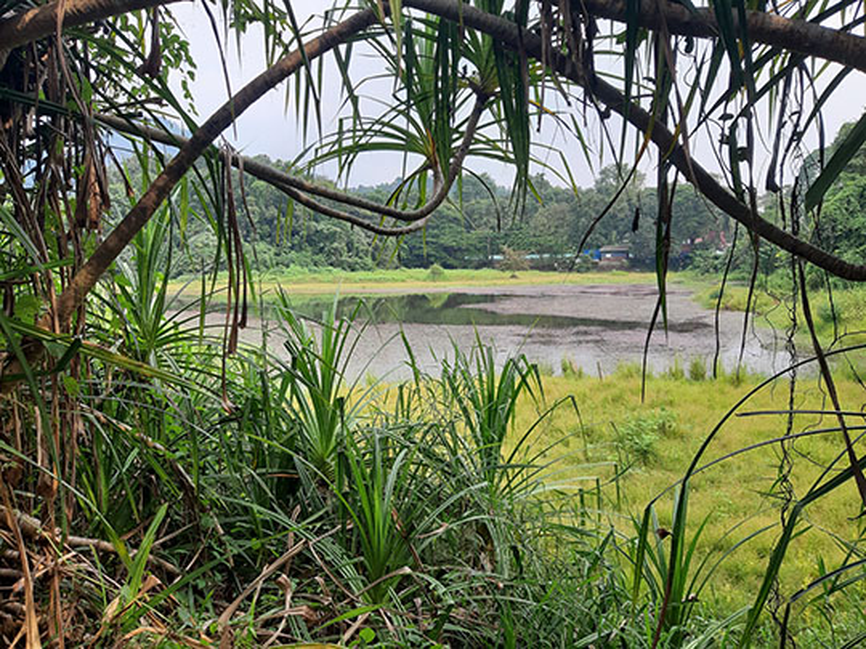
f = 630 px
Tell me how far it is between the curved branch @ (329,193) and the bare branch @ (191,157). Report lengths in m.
0.66
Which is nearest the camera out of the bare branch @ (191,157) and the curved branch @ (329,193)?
bare branch
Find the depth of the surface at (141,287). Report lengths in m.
3.84
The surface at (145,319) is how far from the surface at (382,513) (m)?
1.82
